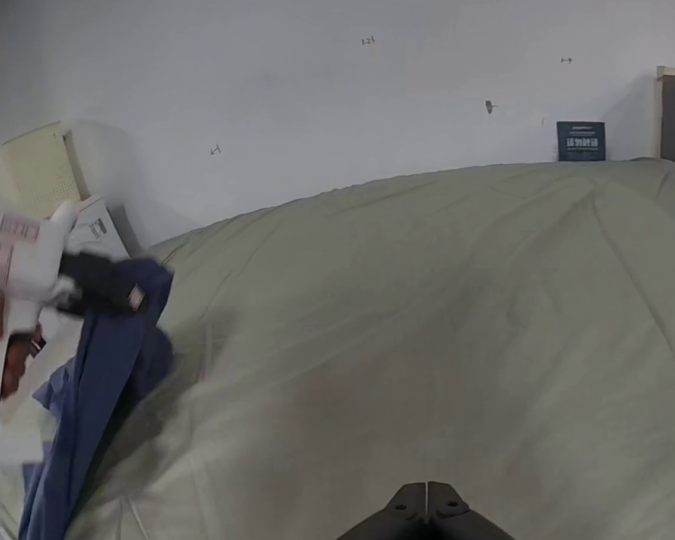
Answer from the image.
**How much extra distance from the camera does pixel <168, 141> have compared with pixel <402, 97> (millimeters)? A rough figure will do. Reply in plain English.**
Just about 276 millimetres.

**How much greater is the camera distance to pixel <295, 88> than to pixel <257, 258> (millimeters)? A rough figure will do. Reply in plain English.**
Pixel <295, 88> is 405 millimetres farther back.

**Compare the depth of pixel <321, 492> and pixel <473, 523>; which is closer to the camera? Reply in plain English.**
Going with pixel <473, 523>.

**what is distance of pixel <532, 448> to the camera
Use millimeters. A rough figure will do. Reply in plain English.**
Pixel <532, 448> sits about 178 millimetres away.

